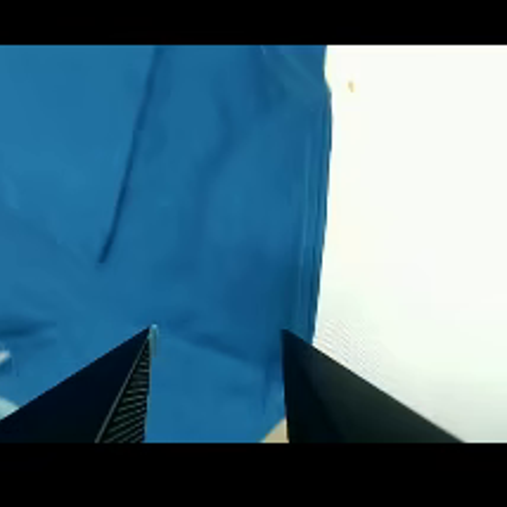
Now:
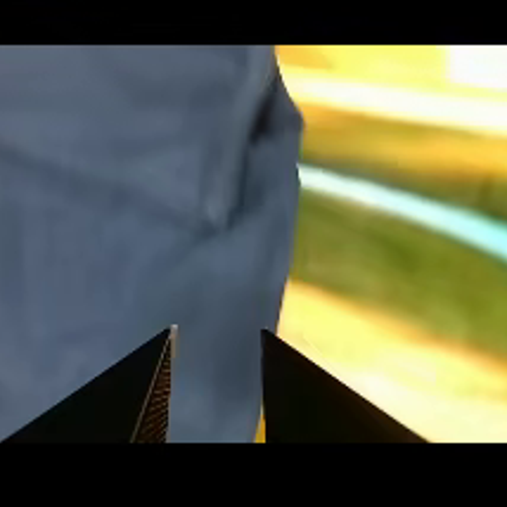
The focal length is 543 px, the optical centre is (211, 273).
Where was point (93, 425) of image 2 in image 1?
on the gripper
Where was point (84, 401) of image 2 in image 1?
on the gripper
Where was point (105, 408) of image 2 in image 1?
on the gripper
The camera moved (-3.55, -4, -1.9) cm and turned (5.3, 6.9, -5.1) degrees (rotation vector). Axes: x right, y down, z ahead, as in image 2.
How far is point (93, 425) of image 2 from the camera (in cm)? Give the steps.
In image 1: it moves with the camera, so can't triangulate
Depth ≈ 12.7 cm
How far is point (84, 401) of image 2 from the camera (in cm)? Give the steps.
In image 1: it moves with the camera, so can't triangulate
Depth ≈ 13.6 cm
